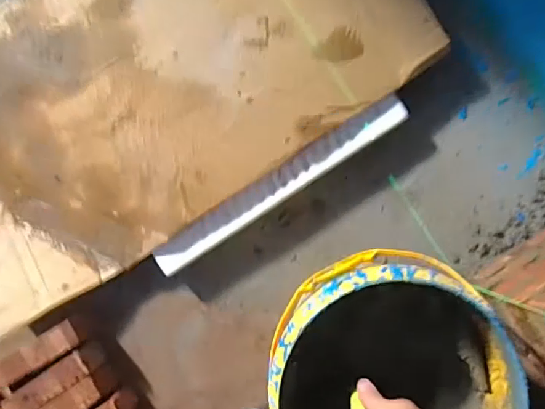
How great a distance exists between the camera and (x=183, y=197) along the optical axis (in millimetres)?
844

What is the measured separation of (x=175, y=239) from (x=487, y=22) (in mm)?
681

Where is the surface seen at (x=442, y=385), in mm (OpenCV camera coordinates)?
(265, 283, 718)

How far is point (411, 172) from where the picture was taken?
915 millimetres

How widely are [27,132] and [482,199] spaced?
2.834ft

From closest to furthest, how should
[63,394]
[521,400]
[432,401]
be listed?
1. [521,400]
2. [432,401]
3. [63,394]

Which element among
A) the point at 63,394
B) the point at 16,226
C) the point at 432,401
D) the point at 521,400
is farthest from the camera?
the point at 16,226

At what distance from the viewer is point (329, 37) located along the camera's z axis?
32.88 inches

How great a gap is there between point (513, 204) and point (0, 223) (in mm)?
975

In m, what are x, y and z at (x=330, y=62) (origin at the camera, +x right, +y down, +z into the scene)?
(0.103, -0.251, 0.841)

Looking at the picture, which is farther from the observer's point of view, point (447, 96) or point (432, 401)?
point (447, 96)

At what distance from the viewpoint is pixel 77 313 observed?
0.874 metres

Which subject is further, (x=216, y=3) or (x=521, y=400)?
(x=216, y=3)

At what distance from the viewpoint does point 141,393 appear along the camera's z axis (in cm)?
90.6

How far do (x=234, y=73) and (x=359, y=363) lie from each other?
1.759 feet

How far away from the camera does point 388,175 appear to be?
0.918 meters

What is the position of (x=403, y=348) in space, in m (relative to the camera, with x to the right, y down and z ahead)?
(0.208, 0.228, 0.733)

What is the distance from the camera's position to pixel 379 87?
838 millimetres

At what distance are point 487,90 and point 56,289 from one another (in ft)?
2.892

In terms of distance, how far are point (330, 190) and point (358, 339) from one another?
30.7cm

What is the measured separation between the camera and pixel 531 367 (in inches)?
29.98

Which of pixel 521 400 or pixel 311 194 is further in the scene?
pixel 311 194

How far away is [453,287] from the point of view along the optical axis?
57.6cm
